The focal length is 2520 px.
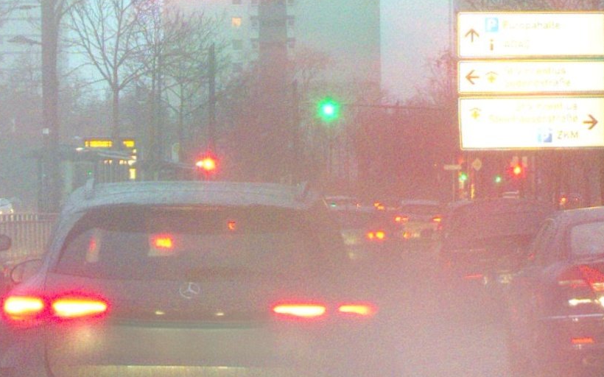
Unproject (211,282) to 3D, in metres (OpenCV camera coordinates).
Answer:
(-0.38, 0.39, 10.47)

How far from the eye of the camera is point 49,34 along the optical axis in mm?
10485

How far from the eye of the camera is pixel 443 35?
46.4m

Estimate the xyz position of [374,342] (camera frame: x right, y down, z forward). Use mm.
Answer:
(304, 640, 10537)

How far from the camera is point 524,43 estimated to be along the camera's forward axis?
46341 millimetres

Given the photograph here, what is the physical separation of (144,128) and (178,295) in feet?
2.31

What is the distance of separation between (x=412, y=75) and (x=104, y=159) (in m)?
36.2

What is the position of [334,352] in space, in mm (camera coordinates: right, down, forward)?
(135, 675, 10457)

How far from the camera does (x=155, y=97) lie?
1050 centimetres

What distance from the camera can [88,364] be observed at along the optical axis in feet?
34.2

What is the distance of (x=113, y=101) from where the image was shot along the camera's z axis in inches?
414

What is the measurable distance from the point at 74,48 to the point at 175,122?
52cm

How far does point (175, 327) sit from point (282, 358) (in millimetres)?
461

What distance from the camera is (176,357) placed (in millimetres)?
10447

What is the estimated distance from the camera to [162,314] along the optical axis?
34.3 feet

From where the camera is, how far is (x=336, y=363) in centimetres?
1048

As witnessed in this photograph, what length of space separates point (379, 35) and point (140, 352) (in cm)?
3635

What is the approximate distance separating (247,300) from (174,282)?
0.31m
